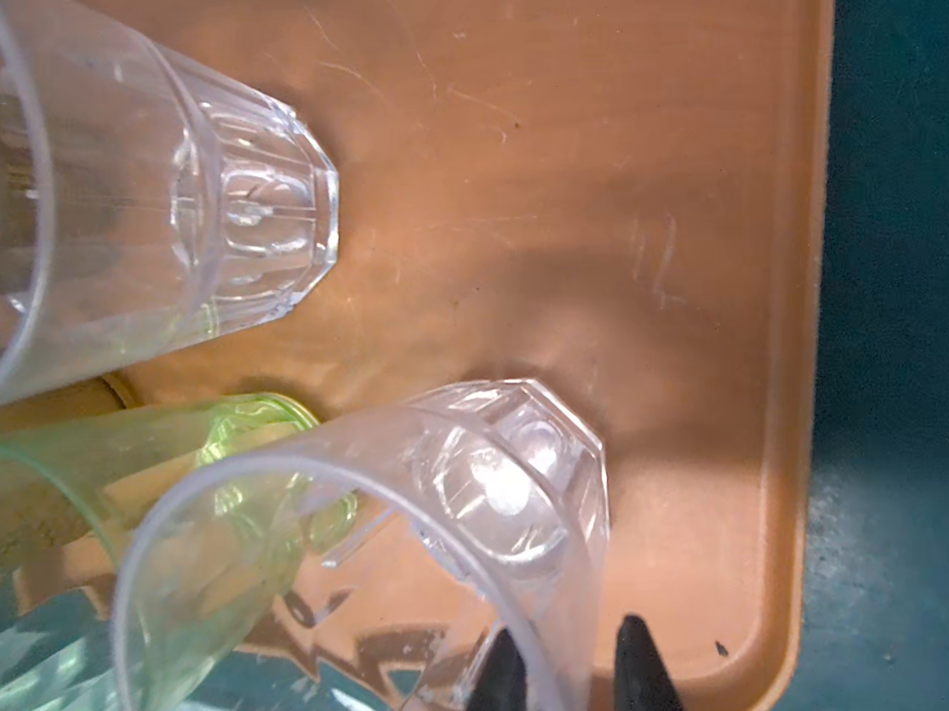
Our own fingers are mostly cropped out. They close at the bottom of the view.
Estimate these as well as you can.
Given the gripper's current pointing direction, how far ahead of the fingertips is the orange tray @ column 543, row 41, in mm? 114 millimetres
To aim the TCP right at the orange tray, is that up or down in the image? up
